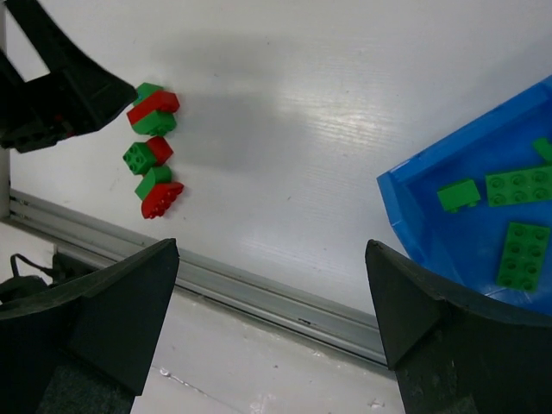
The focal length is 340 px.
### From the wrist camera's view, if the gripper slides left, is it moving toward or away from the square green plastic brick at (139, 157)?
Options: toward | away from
toward

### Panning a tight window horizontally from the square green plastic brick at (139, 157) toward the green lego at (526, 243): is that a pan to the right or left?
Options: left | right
right

